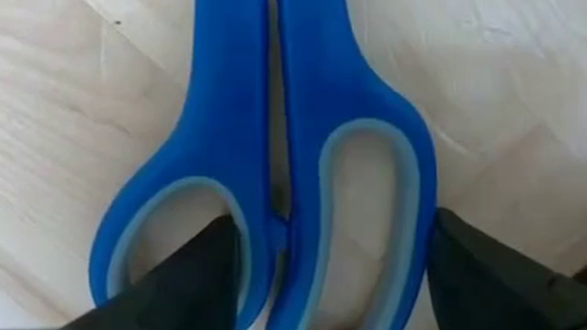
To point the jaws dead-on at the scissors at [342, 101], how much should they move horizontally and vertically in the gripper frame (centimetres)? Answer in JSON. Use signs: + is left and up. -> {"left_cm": -0.1, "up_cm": 3.3}
